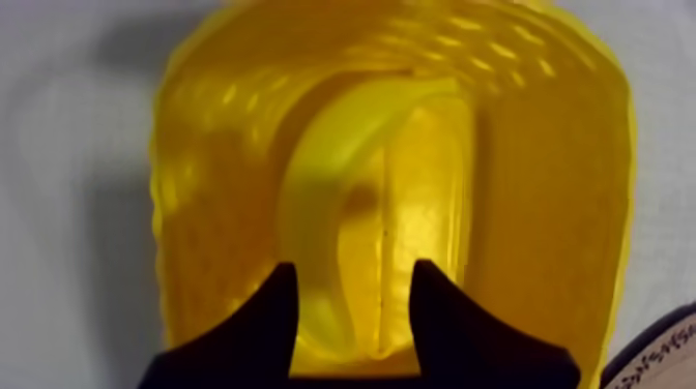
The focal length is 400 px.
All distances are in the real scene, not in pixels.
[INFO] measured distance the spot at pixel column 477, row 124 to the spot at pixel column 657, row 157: 17.1 centimetres.
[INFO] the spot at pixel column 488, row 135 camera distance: 21.9 centimetres.
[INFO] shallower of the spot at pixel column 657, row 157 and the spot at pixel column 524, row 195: The spot at pixel column 524, row 195.
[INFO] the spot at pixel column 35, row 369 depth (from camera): 25.3 centimetres.
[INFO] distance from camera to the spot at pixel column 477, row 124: 22.1 centimetres.
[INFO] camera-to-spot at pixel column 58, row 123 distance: 23.0 centimetres.
